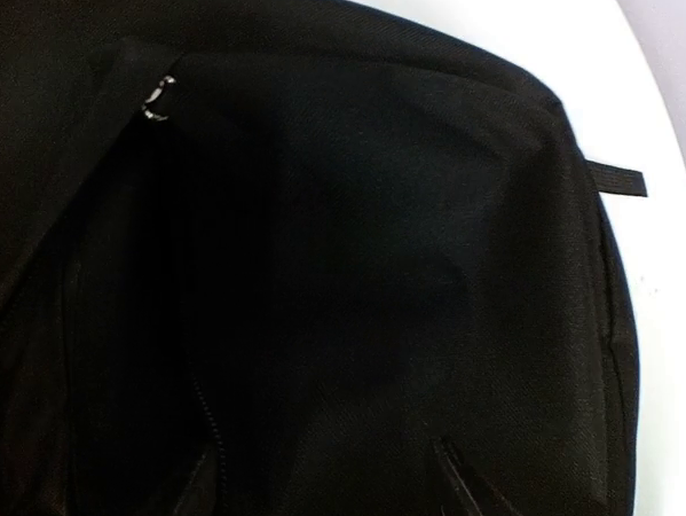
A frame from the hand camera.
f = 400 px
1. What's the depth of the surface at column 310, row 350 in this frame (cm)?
12.6 centimetres from the camera.
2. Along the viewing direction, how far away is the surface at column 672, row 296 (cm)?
Depth: 28.7 centimetres.
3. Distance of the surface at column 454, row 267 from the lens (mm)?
Looks like 139 millimetres.
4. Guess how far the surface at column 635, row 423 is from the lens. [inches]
That's 5.4 inches.
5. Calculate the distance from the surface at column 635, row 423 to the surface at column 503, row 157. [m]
Just about 0.136 metres.
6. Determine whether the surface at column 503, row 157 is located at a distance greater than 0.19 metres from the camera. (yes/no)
no
